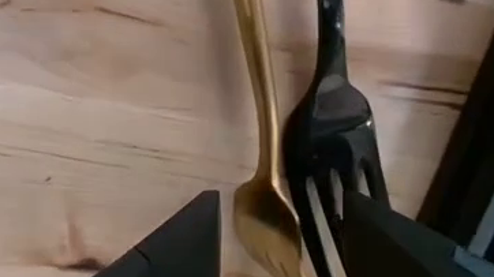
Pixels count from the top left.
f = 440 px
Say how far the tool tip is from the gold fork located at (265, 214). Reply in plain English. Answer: The Euclidean distance from the gripper fingertips to the gold fork located at (265, 214) is 0.6 cm.
